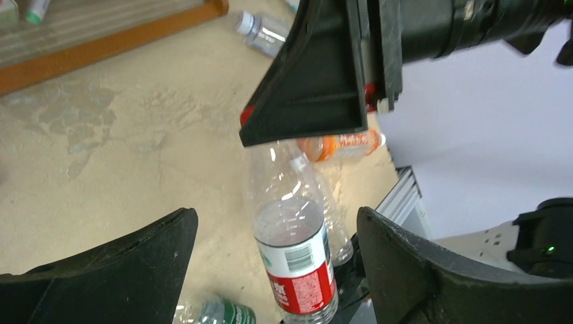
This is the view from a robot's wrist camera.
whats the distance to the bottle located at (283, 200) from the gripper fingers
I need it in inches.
3.1 in.
